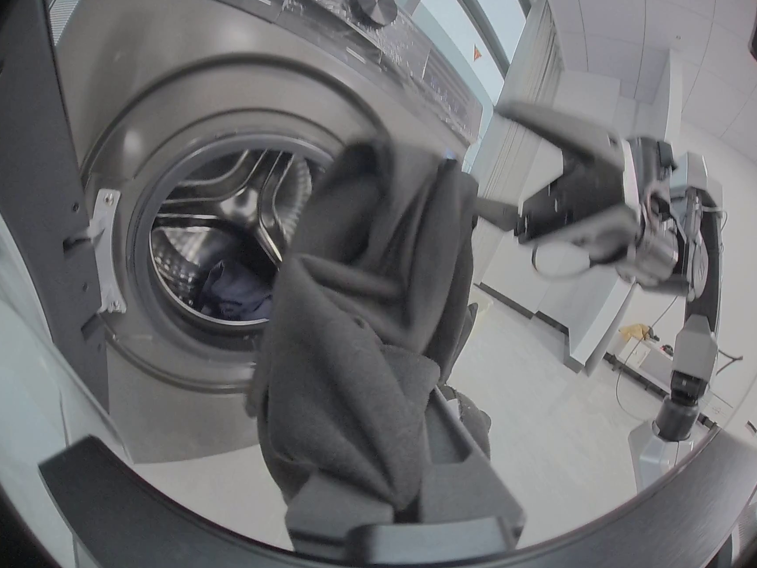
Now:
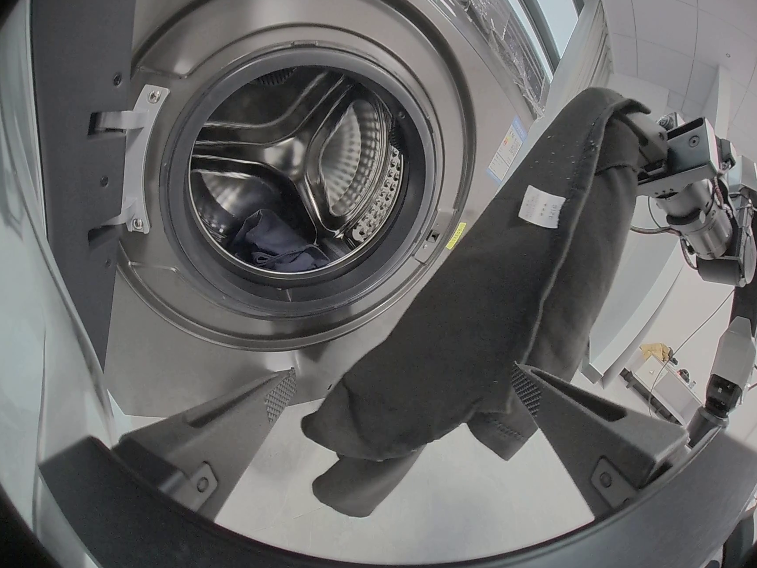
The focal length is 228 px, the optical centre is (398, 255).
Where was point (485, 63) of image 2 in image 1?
[407, 109]
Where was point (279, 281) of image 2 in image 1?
[244, 330]
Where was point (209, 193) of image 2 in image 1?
[174, 248]
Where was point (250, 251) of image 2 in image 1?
[218, 302]
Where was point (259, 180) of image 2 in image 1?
[218, 231]
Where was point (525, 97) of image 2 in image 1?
[453, 130]
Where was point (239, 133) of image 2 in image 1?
[197, 190]
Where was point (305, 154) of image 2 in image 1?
[258, 201]
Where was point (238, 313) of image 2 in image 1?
[211, 365]
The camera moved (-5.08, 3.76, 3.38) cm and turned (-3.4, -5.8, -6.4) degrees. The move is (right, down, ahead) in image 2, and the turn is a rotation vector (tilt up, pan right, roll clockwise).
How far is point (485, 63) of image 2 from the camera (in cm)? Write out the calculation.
In image 1: (407, 109)
Lens distortion: too large to triangulate
Depth ~ 23.0 cm
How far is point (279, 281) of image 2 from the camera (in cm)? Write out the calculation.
In image 1: (244, 330)
Lens distortion: too large to triangulate
Depth ~ 32.5 cm
